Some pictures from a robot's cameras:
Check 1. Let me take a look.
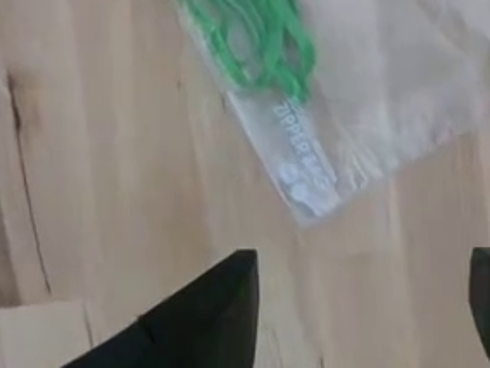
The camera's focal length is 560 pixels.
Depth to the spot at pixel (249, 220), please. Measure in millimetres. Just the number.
247
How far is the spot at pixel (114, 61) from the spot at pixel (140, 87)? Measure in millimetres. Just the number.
15
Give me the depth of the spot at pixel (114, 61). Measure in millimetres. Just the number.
241
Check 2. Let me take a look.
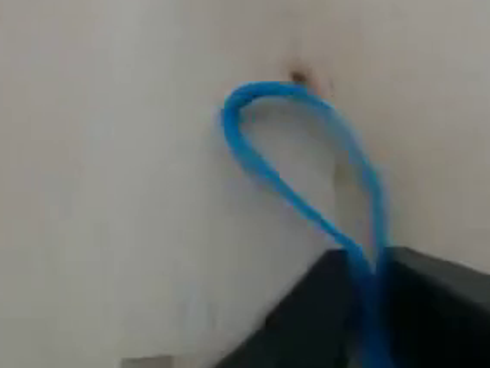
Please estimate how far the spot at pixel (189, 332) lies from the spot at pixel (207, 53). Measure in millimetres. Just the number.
59
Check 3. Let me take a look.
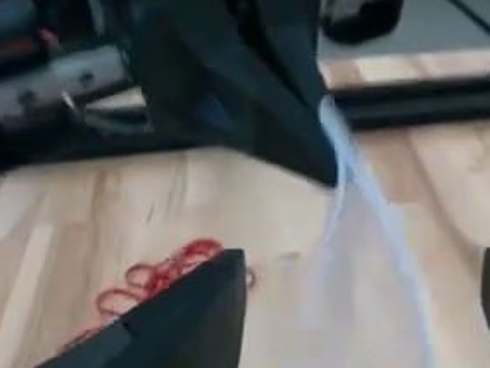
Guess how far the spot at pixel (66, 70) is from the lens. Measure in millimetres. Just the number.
193
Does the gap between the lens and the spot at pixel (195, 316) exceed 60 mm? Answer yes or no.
Yes.
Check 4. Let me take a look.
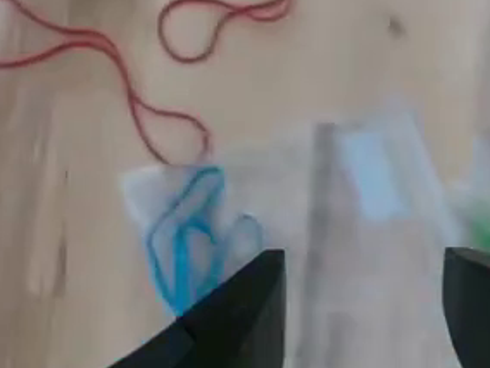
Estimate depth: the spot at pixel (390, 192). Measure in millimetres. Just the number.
287
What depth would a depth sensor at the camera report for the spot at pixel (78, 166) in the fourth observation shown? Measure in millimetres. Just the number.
290
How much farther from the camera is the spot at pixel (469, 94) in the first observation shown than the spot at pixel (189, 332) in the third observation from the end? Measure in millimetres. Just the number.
151
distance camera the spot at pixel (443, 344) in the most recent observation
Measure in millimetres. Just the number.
278
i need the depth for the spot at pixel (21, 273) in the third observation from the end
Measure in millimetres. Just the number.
108
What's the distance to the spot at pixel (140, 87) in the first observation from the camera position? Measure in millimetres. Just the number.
242
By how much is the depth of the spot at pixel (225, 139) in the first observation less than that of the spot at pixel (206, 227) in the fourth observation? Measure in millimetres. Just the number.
40
